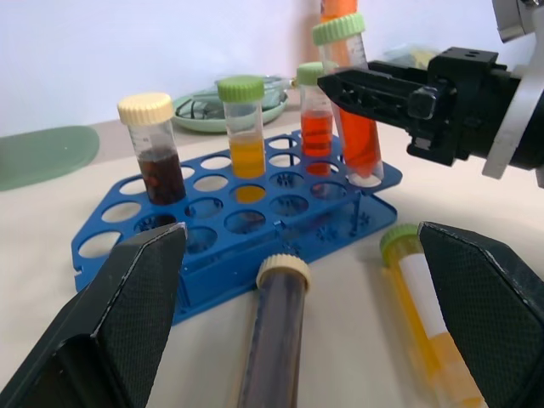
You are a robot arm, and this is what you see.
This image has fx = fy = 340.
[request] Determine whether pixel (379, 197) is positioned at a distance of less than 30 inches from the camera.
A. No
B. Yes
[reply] B.
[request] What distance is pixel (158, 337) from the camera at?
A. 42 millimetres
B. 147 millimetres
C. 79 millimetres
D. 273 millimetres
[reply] C.
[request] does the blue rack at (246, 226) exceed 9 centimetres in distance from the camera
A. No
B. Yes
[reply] B.
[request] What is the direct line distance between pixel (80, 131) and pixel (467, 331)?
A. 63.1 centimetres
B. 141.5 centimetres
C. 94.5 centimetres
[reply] A.
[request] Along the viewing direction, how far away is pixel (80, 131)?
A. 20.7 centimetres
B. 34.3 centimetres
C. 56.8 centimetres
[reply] C.
